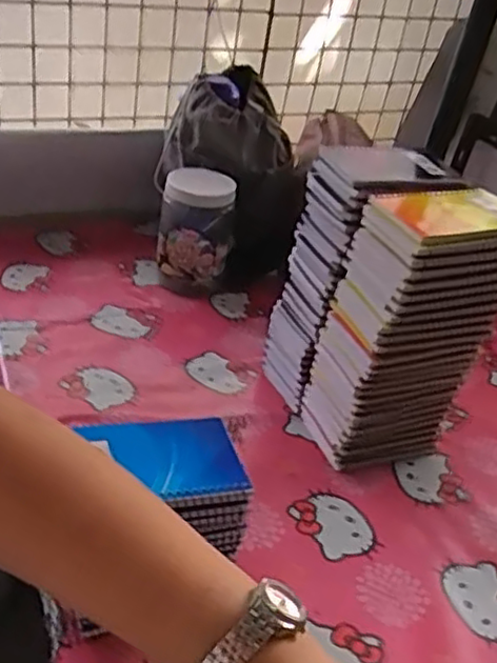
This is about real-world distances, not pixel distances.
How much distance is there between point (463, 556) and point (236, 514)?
0.951ft

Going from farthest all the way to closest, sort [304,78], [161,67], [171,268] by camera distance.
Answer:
[304,78], [161,67], [171,268]

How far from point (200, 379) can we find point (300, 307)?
0.154 metres

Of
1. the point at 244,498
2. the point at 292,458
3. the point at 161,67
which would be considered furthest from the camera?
the point at 161,67

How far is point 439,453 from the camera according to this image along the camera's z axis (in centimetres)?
79.5

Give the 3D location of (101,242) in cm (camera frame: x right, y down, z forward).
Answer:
(-23.9, -14.2, 109.7)

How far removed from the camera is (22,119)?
1.036m

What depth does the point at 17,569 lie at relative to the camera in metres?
0.341

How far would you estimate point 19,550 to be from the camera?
1.099 ft

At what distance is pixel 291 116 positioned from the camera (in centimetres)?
124.8

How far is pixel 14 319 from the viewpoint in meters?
0.874

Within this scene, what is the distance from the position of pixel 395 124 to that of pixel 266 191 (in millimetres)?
495

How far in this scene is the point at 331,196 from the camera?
712 mm

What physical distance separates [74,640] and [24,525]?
23.9 cm

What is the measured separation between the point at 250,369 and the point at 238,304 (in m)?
0.153

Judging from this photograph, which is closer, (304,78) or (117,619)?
(117,619)

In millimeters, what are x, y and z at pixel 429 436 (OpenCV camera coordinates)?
(197, 117, 776)

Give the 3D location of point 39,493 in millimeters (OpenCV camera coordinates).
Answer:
(-108, 84, 341)

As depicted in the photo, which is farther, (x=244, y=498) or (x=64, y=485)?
(x=244, y=498)

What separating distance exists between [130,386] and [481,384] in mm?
464

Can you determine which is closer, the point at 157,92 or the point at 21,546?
the point at 21,546

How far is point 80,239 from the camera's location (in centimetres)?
108.9

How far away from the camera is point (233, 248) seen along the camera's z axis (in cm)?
101.9
